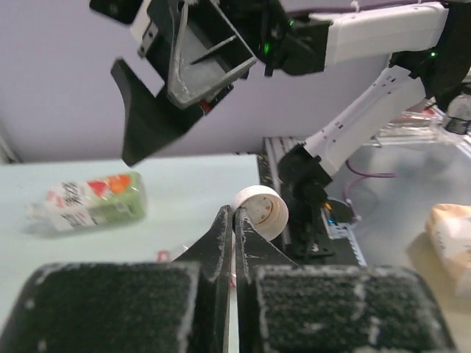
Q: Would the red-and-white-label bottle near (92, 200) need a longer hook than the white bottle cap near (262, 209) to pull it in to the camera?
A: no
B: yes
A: B
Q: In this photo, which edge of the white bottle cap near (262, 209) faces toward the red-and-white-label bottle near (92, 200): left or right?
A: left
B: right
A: A
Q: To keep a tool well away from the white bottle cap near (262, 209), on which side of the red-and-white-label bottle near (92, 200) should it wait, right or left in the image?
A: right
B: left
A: B
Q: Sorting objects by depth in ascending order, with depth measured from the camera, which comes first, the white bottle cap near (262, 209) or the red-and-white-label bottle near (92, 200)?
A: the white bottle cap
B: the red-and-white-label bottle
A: A
